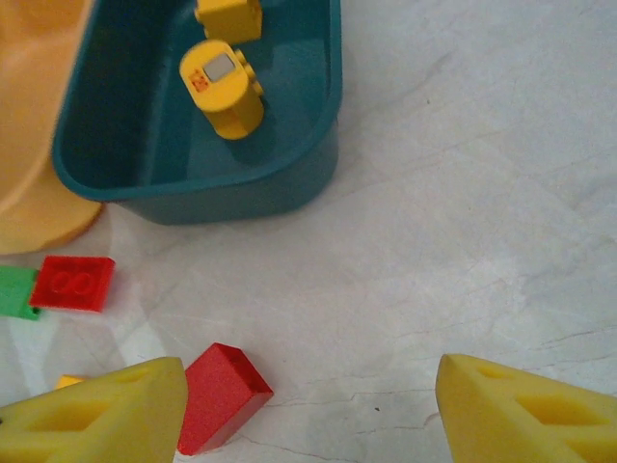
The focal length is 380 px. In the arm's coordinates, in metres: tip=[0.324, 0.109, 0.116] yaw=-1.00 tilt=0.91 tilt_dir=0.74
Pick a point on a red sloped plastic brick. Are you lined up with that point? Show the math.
Red sloped plastic brick: pixel (71, 284)
Where the gripper would land if it went straight down: (355, 390)
Offset right in the picture: about -0.162 m
Offset up in the picture: about 0.060 m
Picture right, in the arm's axes = (cos(yaw), sin(yaw)) = (cos(-1.00), sin(-1.00)) = (0.540, -0.841)
Picture up, in the arm's axes = (-sin(yaw), cos(yaw)) = (0.841, 0.540)
Move = offset right * picture right + offset up * picture up = -0.162 * (0.540, -0.841) + 0.060 * (0.841, 0.540) = (-0.037, 0.169) m
New position = tip + move = (0.324, 0.109) + (-0.037, 0.169) = (0.287, 0.278) m
Length of the move = sqrt((-0.037)^2 + 0.169^2) = 0.173 m
Lined up (within 0.02 m)? 0.173 >= 0.02, so no
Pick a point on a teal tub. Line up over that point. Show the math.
Teal tub: pixel (136, 147)
Where the gripper would land if it went straight down: (355, 390)
Offset right in the picture: about -0.141 m
Offset up in the picture: about 0.160 m
Picture right, in the arm's axes = (cos(yaw), sin(yaw)) = (cos(-1.00), sin(-1.00)) = (0.540, -0.841)
Picture up, in the arm's axes = (-sin(yaw), cos(yaw)) = (0.841, 0.540)
Move = offset right * picture right + offset up * picture up = -0.141 * (0.540, -0.841) + 0.160 * (0.841, 0.540) = (0.058, 0.205) m
New position = tip + move = (0.324, 0.109) + (0.058, 0.205) = (0.382, 0.314) m
Length of the move = sqrt(0.058^2 + 0.205^2) = 0.213 m
Already lined up (within 0.02 m)? 0.213 >= 0.02, so no
